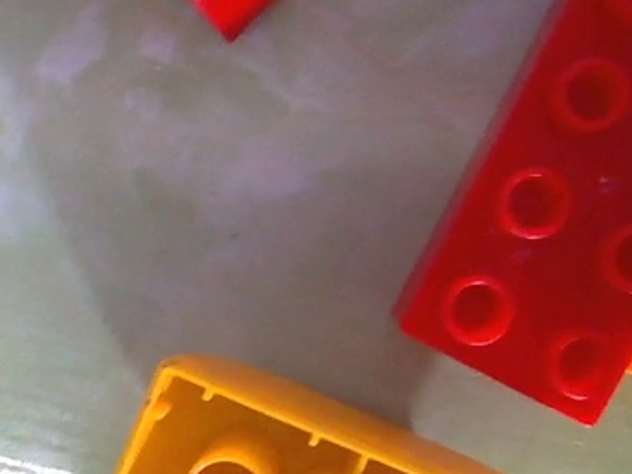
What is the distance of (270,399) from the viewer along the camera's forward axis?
0.10 metres

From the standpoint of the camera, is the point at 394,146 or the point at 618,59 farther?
the point at 394,146

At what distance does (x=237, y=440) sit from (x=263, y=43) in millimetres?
64

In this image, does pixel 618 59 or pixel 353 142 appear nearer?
pixel 618 59

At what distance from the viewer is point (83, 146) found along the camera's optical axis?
0.12 meters

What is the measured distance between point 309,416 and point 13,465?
58 mm

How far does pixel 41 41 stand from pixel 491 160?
0.253 ft

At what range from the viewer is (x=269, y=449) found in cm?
10.7

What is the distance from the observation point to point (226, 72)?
120 millimetres

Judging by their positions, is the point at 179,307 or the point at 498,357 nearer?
the point at 498,357

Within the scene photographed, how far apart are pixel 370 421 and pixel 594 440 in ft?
0.13

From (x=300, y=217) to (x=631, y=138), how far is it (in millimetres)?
52

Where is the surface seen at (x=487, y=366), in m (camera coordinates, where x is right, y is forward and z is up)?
(0.024, 0.099, -0.018)

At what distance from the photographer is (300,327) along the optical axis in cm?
12.0

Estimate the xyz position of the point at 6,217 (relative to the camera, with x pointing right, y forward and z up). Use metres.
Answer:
(-0.053, 0.122, 0.003)

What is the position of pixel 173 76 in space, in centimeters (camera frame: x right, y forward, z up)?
(-2.4, 12.1, 2.7)

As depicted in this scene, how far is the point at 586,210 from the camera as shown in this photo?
96mm

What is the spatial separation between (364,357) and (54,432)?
0.182 feet

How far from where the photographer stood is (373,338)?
0.12 metres

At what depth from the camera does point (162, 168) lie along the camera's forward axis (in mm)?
121

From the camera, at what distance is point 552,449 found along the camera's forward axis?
0.388 ft
